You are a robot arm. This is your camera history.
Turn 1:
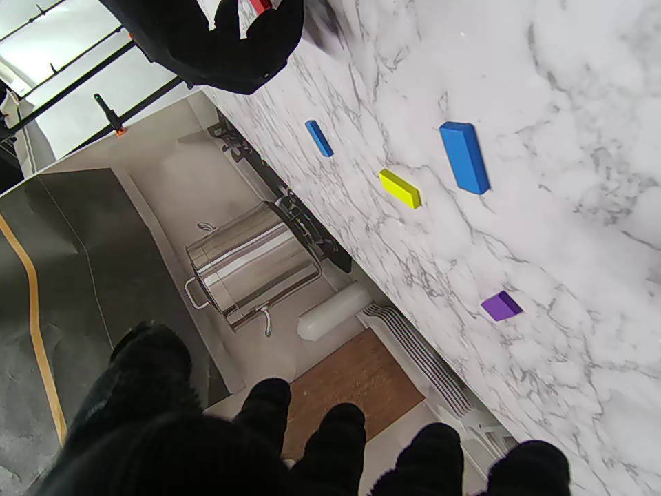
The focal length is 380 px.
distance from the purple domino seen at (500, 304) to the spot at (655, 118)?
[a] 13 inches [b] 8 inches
b
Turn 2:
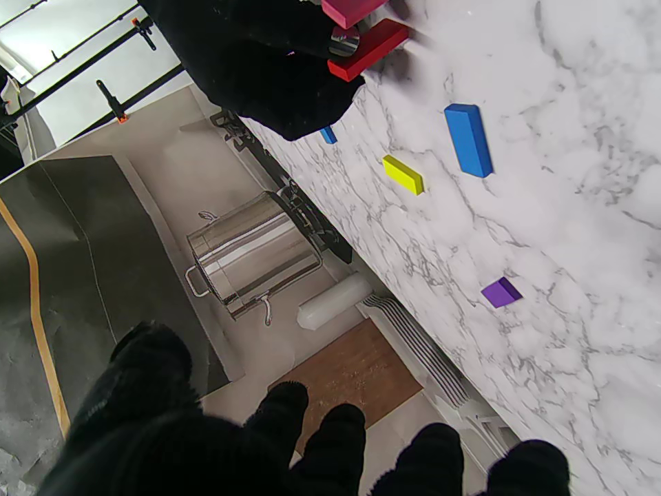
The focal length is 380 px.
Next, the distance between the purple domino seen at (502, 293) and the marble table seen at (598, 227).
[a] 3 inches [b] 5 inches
b
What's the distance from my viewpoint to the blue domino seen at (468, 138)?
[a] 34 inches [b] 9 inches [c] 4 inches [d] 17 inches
b
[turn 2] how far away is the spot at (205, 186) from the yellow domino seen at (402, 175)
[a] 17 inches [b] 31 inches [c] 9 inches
b
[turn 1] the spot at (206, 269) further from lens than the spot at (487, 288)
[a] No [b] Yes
b
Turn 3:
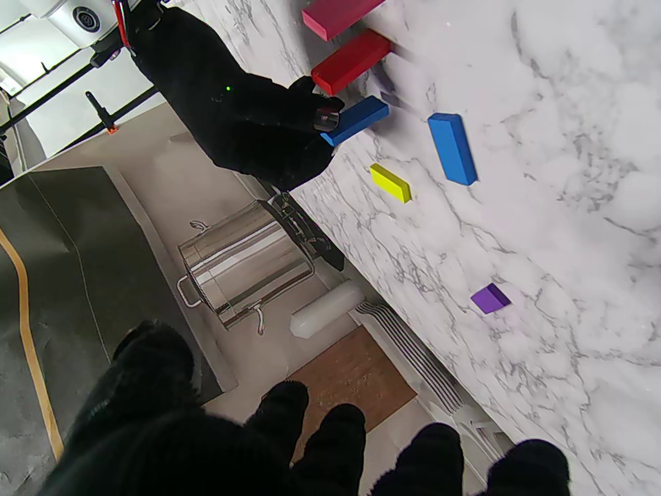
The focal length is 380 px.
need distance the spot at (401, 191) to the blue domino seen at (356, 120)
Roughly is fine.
3 inches
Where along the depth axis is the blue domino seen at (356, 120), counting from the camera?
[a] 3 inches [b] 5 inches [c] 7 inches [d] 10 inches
d
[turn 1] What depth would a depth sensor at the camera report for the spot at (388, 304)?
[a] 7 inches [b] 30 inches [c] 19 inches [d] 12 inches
b
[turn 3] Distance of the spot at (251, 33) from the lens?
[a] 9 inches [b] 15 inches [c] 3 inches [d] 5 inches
b
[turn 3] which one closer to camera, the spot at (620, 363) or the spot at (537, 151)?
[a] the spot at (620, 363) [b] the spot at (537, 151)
b
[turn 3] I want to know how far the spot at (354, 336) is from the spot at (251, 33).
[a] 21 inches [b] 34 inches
a
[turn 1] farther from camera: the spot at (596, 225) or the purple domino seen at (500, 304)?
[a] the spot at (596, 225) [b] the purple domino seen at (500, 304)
b
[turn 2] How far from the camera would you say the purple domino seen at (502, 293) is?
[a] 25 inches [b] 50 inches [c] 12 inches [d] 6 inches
c
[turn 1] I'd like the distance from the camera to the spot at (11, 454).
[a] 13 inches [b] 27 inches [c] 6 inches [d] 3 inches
b
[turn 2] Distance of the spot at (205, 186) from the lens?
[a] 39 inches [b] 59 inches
a
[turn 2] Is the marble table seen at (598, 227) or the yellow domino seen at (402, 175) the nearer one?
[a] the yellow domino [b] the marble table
b
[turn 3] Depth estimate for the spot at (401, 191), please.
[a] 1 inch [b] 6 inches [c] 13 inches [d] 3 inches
c
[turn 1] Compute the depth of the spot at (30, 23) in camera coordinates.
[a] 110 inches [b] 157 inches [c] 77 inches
b
